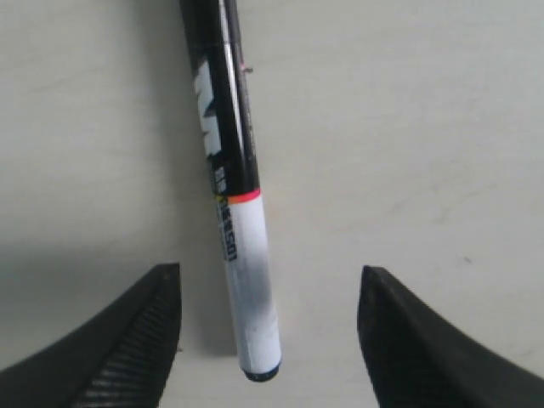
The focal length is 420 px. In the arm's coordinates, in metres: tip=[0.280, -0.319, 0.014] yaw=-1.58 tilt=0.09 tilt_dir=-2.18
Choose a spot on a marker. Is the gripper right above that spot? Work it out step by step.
Marker: at (212, 27)
Where the gripper would land: (272, 268)
Offset right in the picture ≈ -0.015 m
Offset up in the picture ≈ 0.072 m
Picture right, in the arm's axes = (cos(yaw), sin(yaw)) = (cos(-1.58), sin(-1.58)) = (-0.009, -1.000)
Picture up, in the arm's axes = (-sin(yaw), cos(yaw)) = (1.000, -0.009)
Move = offset right × picture right + offset up × picture up = -0.015 × (-0.009, -1.000) + 0.072 × (1.000, -0.009) = (0.072, 0.014) m
Target = tip + move = (0.280, -0.319) + (0.072, 0.014) = (0.352, -0.305) m
Distance to move = √(0.072² + 0.014²) = 0.073 m
Lined up (within 0.02 m)? 0.073 ≥ 0.02, so no
